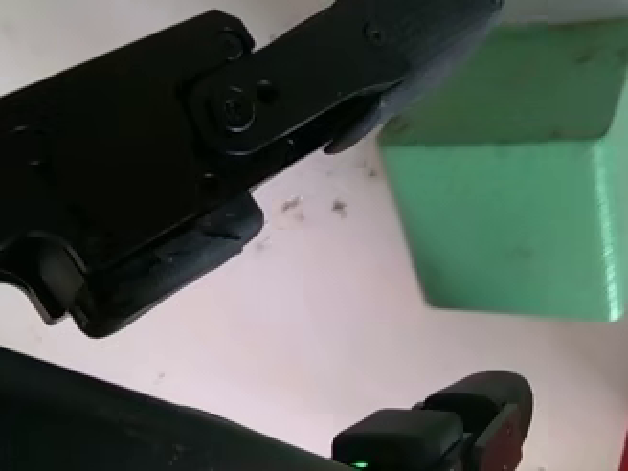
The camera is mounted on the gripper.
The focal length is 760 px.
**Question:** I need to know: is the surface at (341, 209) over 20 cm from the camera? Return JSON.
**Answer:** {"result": true}

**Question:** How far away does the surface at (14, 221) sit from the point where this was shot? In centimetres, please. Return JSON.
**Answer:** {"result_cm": 7.8}

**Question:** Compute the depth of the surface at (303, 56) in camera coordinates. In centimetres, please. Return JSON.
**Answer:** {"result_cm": 9.8}

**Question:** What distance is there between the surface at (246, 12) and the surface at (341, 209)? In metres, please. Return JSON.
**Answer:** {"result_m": 0.069}

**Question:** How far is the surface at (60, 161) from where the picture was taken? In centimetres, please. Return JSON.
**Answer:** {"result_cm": 8.2}

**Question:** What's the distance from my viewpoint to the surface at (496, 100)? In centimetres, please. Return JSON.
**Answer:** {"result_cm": 15.3}

